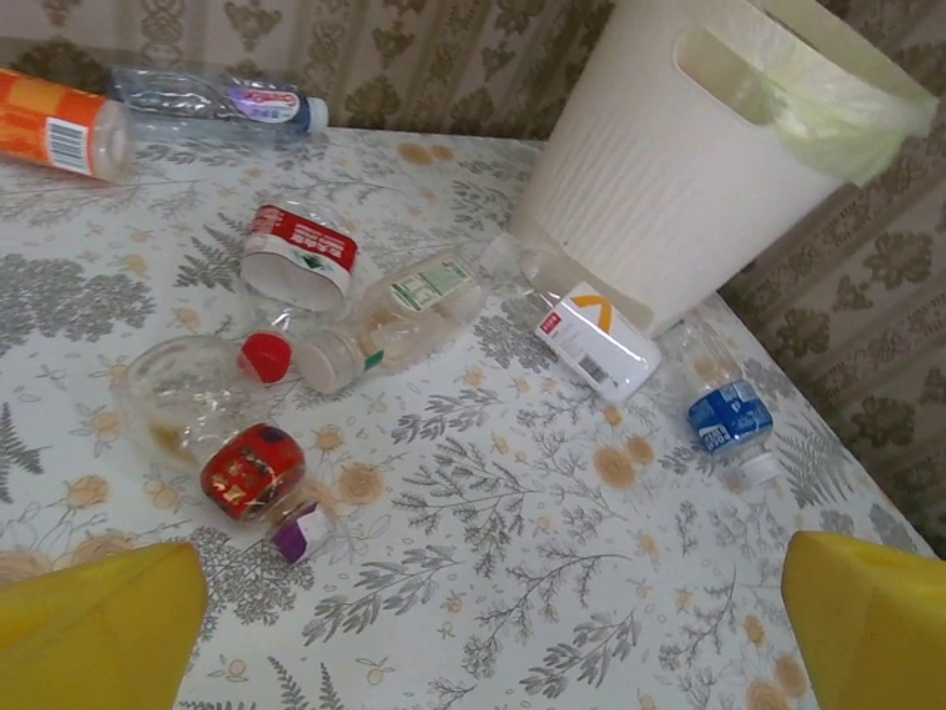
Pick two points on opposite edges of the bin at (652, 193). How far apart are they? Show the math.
Real size ≈ 22.7 cm
Opposite edges: (574, 90), (811, 211)
Size in the image = √((811 - 574)² + (211 - 90)²) = 266 px
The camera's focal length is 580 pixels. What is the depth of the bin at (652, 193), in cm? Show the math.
Distance = focal length · real size / size in the image = 580 · 22.7 / 266 = 49.5 cm
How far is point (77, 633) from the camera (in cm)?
6.8
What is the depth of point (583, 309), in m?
0.500
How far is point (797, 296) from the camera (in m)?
0.747
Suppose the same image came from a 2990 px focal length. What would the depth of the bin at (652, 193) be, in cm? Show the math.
Distance = focal length · real size / size in the image = 2990 · 22.7 / 266 = 255.2 cm
